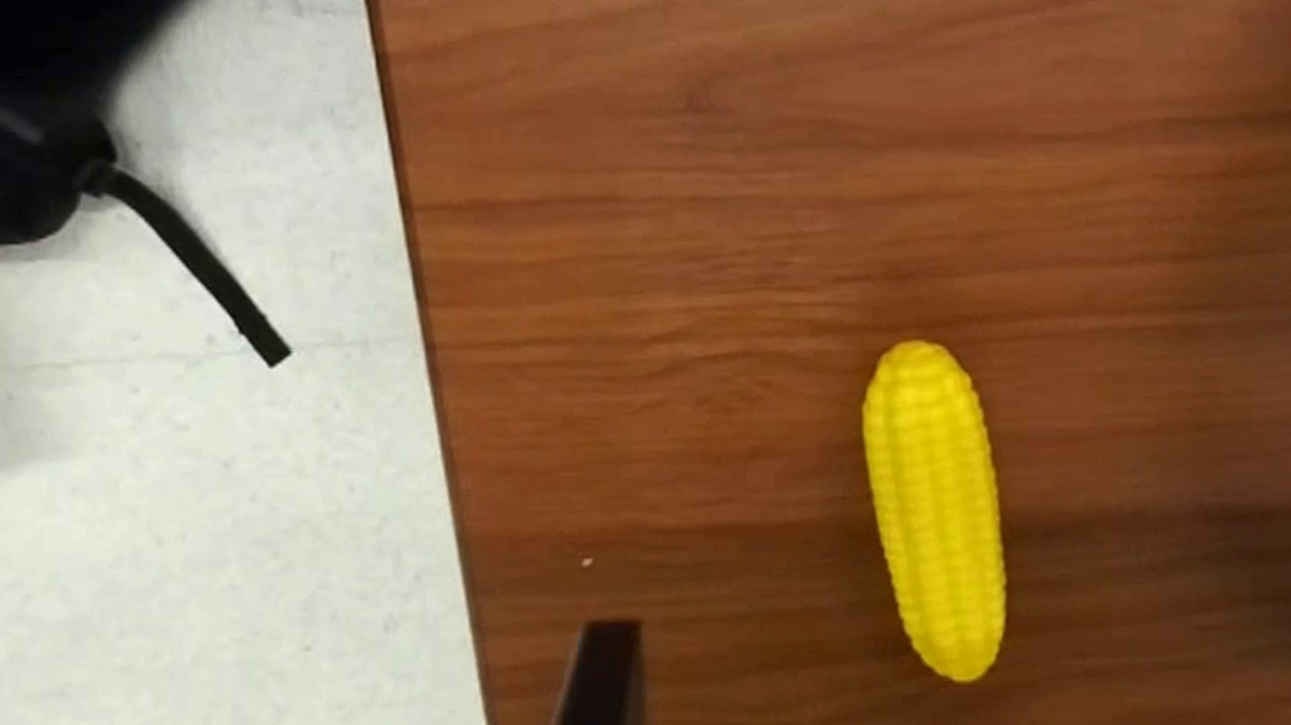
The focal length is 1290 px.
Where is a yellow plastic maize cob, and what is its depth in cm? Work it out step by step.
Position in the image: (919, 411)
Opposite edges: (878, 520), (996, 502)
Size in pixels = √((996 − 878)² + (520 − 502)²) = 119 px
Physical size ≈ 2.9 cm
Depth = focal length × physical size ÷ size in pixels = 1290 × 2.9 ÷ 119 = 31.4 cm
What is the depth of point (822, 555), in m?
0.361
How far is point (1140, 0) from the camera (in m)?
0.307
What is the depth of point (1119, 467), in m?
0.345
